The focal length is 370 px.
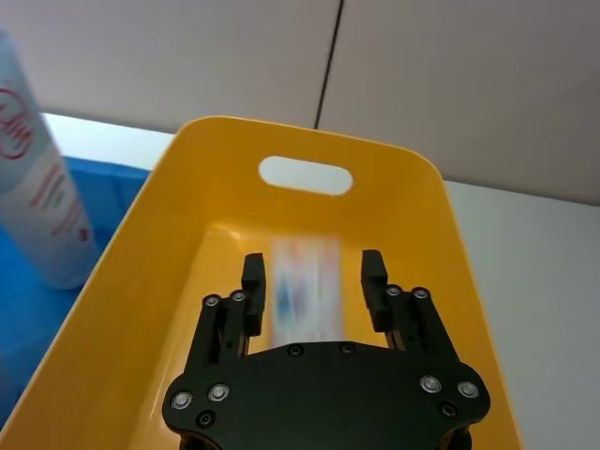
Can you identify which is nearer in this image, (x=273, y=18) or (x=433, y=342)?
(x=433, y=342)

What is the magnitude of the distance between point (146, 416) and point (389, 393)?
0.602 ft

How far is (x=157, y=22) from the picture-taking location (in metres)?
0.363

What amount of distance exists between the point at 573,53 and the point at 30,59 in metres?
0.554

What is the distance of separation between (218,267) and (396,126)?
25.1 centimetres

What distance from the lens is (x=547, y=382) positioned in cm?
30.0

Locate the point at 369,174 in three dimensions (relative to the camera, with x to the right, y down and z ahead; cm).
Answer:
(5.4, -3.8, 29.1)

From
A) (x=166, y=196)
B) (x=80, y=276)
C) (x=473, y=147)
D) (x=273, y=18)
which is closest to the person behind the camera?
(x=166, y=196)

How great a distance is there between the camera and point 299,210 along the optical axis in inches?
12.82

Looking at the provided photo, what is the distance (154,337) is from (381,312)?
15.7cm

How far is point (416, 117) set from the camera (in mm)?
403

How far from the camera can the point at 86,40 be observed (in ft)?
1.256

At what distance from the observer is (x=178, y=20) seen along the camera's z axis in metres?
0.359

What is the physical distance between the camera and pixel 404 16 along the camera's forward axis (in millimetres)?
336

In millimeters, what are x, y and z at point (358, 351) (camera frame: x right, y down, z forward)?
(19, 42, 120)

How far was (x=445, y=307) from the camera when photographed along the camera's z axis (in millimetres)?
219

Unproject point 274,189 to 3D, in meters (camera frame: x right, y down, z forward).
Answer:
(-0.023, -0.028, 0.310)

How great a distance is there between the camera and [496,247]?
39.3 cm

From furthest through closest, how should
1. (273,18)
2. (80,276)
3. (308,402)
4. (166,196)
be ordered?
(273,18) > (80,276) > (166,196) > (308,402)

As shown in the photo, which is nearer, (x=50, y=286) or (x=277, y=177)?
(x=50, y=286)

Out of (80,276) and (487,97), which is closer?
(80,276)

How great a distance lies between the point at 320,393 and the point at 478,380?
0.159 ft

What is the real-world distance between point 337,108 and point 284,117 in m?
0.062
